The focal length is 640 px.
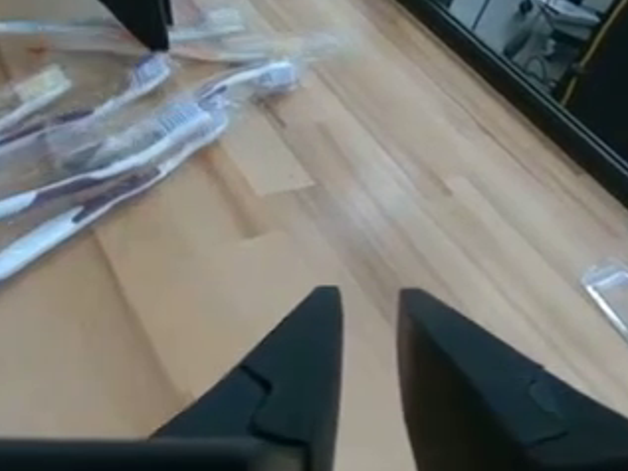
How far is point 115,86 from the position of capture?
0.377m

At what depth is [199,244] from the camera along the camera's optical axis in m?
0.314

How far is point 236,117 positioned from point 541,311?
21.6cm

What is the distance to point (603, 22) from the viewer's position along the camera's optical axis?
7.547 ft

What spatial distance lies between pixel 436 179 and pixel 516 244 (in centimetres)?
6.7

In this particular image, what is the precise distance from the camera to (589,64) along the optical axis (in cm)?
235.9

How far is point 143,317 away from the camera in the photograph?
0.901 ft

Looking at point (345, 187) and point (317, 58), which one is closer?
point (345, 187)

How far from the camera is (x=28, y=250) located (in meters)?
0.274

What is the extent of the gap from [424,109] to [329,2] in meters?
0.152

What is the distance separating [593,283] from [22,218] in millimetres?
329

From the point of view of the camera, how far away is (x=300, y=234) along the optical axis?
344 mm

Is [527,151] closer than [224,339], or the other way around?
[224,339]

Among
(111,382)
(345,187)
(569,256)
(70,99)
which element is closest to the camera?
(111,382)

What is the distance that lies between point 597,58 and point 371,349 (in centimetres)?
237.8

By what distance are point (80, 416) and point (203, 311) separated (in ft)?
0.230

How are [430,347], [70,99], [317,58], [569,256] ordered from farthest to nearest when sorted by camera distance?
[317,58], [569,256], [70,99], [430,347]

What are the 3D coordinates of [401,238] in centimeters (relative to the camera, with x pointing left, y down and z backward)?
(-5.0, 0.1, -37.2)

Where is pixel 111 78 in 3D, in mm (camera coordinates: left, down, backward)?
(121, -94, -380)

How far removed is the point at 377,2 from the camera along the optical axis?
0.602 metres

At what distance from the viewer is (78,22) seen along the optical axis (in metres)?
0.408

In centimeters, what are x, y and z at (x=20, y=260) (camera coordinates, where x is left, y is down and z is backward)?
(12.2, 1.0, -26.9)

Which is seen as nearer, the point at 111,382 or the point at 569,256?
the point at 111,382
